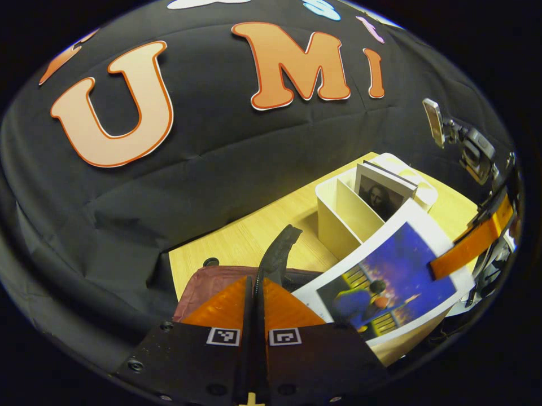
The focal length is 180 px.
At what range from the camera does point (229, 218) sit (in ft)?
2.027

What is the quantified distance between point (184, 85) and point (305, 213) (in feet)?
1.870

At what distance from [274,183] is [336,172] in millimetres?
304

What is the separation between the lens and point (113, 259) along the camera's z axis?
1.223 ft

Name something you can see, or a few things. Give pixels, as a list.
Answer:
- schoolbag strap (279,254)
- picture-covered book (385,282)

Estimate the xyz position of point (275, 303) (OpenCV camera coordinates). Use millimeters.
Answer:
(5, 71, 97)

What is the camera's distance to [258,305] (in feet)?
0.307

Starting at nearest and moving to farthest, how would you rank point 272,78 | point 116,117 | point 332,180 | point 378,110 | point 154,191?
1. point 116,117
2. point 272,78
3. point 154,191
4. point 332,180
5. point 378,110

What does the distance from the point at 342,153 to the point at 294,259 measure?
20.27 inches

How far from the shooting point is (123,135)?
0.258 meters

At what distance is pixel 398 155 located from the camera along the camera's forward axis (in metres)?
0.987

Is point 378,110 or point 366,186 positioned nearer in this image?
point 366,186

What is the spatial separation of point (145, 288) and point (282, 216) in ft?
1.803

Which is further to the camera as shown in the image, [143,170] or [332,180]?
[332,180]

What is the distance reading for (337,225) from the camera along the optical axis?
0.413 m

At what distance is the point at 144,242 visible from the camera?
18.80 inches

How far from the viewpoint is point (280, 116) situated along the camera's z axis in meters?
0.429

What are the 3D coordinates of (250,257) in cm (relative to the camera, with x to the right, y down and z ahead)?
(-6.2, 19.5, 53.8)
